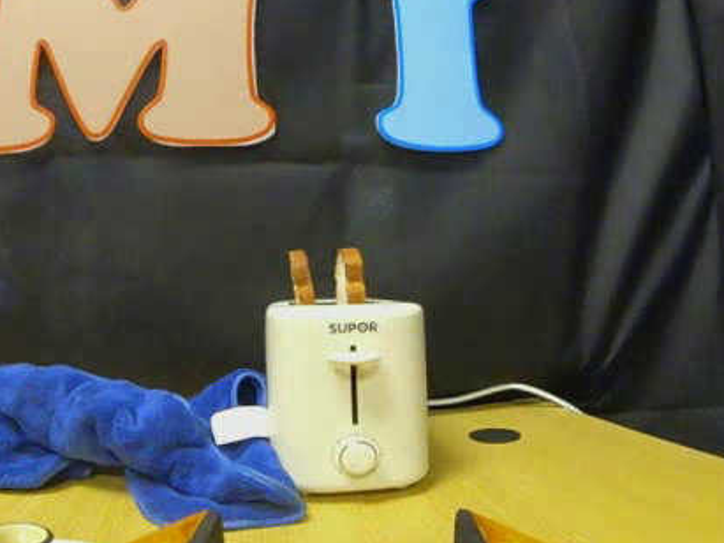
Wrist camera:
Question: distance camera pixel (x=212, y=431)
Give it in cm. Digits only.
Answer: 45.9

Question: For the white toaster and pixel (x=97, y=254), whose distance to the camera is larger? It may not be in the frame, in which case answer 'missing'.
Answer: pixel (x=97, y=254)

